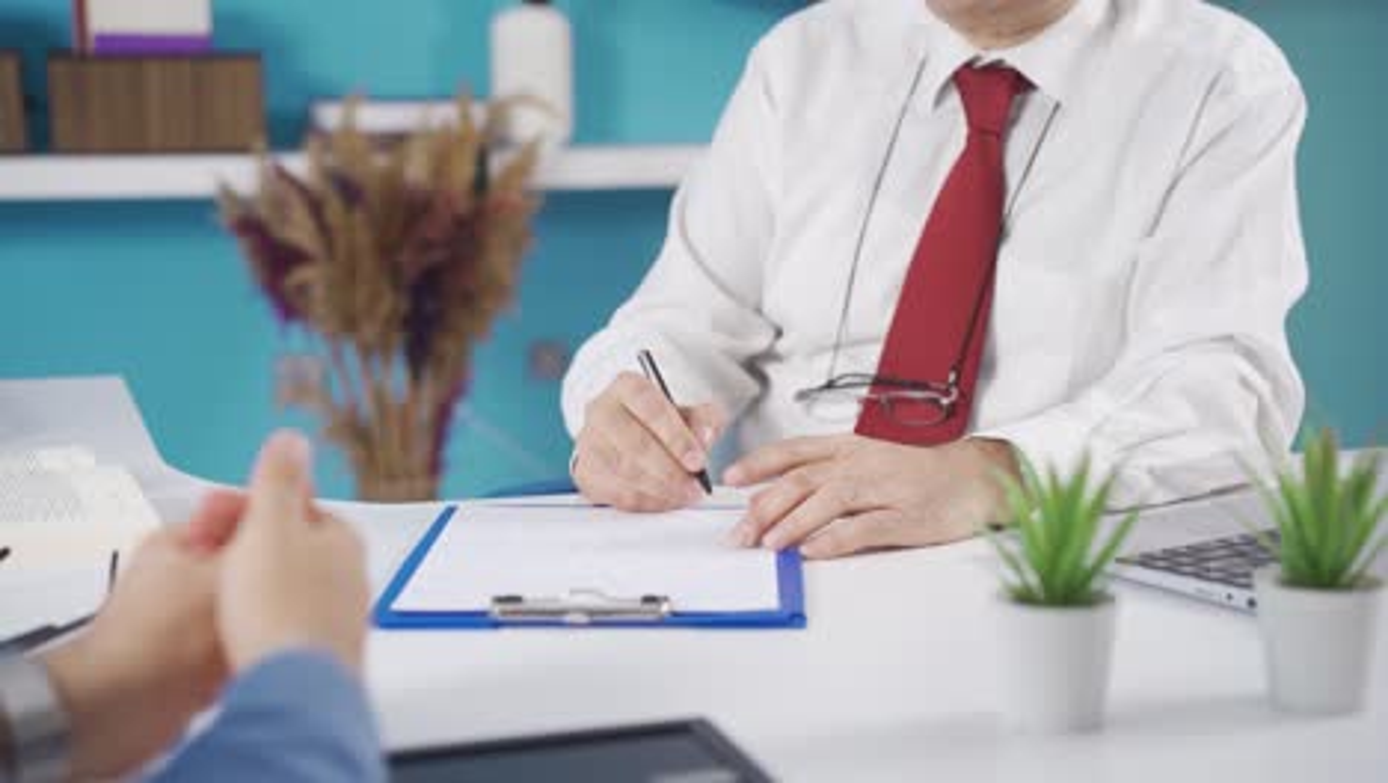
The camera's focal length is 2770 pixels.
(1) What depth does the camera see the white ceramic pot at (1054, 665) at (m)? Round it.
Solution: 1.3 m
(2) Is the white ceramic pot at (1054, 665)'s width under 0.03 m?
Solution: no
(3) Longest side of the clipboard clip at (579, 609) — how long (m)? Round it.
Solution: 0.1 m
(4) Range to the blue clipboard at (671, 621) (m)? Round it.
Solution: 1.5 m
